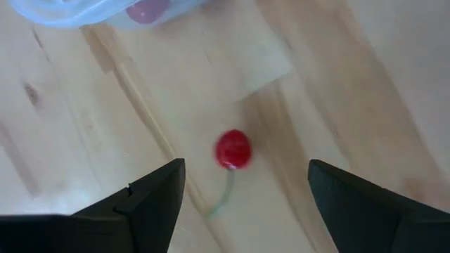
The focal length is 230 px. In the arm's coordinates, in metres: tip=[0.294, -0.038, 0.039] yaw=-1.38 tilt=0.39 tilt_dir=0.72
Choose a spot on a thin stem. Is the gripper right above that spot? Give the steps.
Thin stem: pixel (229, 185)
Where the gripper would land: (254, 158)
Error right in the image ≈ -0.015 m
Error up in the image ≈ -0.019 m
Image right, in the arm's axes = (cos(yaw), sin(yaw)) = (cos(-1.38), sin(-1.38)) = (0.190, -0.982)
Image up, in the arm's axes = (-sin(yaw), cos(yaw)) = (0.982, 0.190)
Move = error right · image right + error up · image up = -0.015 · (0.190, -0.982) + (-0.019) · (0.982, 0.190) = (-0.022, 0.011) m
New position = tip + move = (0.294, -0.038) + (-0.022, 0.011) = (0.272, -0.027) m
Distance to move = √((-0.022)² + 0.011²) = 0.025 m
Lined up (within 0.02 m)? 0.025 ≥ 0.02, so no
